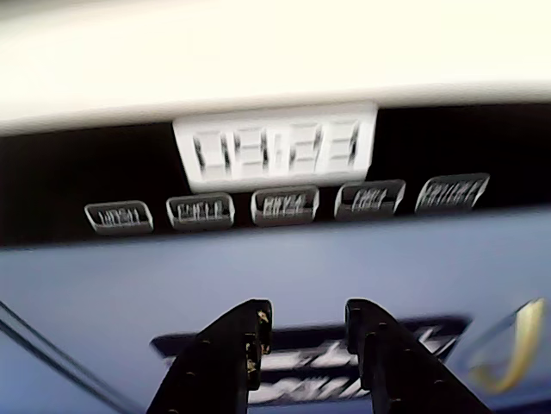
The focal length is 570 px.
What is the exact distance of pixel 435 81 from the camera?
0.16 meters

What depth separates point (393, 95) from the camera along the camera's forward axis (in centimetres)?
16.6

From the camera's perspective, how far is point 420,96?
0.549 feet
